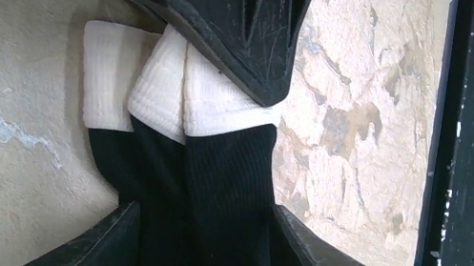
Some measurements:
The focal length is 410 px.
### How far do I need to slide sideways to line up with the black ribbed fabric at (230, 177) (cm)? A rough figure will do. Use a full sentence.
Centering the tool tip on the black ribbed fabric at (230, 177) calls for a sideways translation of 1 centimetre right.

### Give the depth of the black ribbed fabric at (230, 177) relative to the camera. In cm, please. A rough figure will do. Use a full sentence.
The black ribbed fabric at (230, 177) is at a depth of 14 centimetres.

